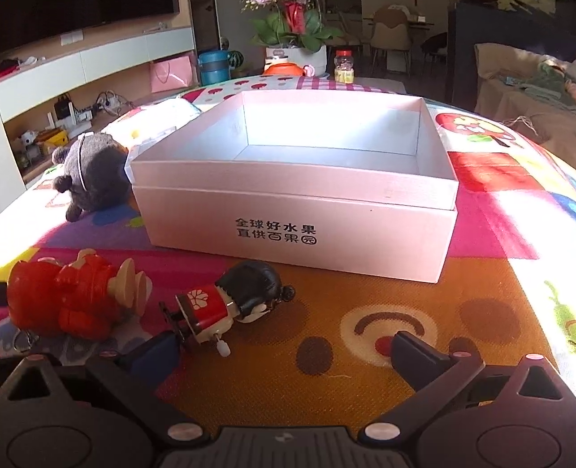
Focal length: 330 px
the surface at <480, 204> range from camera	25.2 centimeters
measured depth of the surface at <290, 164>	17.0 centimeters
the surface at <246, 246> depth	20.7 centimeters
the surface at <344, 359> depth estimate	14.8 centimeters
